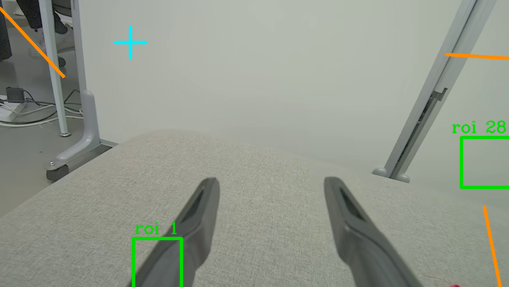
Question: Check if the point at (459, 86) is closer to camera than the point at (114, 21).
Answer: yes

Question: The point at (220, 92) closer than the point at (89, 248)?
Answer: no

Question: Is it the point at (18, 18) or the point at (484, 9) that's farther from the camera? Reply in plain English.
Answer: Of the pair the point at (18, 18) and the point at (484, 9), the one farther out is the point at (18, 18).

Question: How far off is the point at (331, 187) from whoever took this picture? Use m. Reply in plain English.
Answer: The range from the camera to the point at (331, 187) is 0.093 metres.

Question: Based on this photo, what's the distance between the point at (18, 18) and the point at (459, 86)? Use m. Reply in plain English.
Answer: A string stretched from the point at (18, 18) to the point at (459, 86) would measure 3.384 metres.

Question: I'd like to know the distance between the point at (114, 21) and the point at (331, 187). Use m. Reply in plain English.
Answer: The 3D distance between the point at (114, 21) and the point at (331, 187) comes to 0.880 metres.

